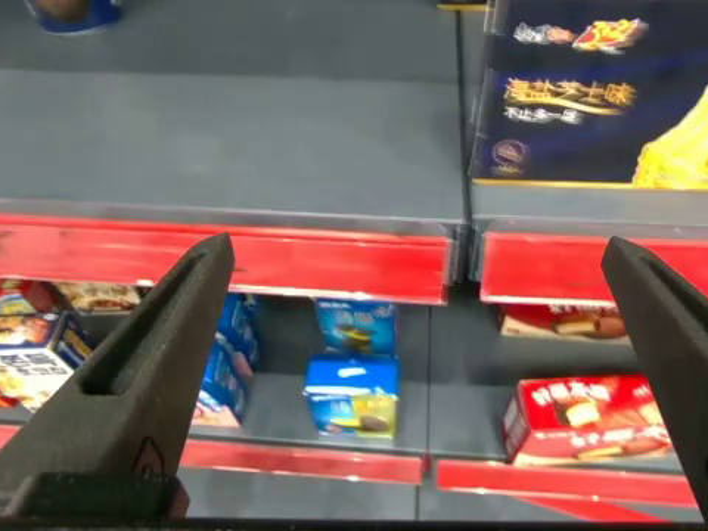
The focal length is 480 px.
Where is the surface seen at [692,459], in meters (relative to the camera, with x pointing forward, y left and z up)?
(0.084, -0.062, -0.036)

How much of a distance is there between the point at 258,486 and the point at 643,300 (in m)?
0.60

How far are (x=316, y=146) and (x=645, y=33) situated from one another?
16.6 cm

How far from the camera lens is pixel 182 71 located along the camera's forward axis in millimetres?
335

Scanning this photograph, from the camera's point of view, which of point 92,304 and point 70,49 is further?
point 92,304

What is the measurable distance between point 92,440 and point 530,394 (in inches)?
17.79

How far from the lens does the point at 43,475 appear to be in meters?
0.06

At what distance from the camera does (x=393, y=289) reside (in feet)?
0.83

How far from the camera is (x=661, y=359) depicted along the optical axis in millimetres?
94

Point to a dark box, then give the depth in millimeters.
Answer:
(655, 109), 207 millimeters

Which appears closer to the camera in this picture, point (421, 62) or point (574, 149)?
point (574, 149)

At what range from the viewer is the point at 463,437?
53.5 centimetres

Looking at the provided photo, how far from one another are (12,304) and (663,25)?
67.7 centimetres

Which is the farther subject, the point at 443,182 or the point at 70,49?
the point at 70,49

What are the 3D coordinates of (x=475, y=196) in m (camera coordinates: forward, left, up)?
(0.242, -0.062, 0.035)

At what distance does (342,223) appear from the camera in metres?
0.24

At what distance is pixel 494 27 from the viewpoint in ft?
0.62

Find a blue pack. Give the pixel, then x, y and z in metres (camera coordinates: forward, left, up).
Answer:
(353, 391), at (0.460, 0.000, -0.120)

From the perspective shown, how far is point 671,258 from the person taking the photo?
222 millimetres
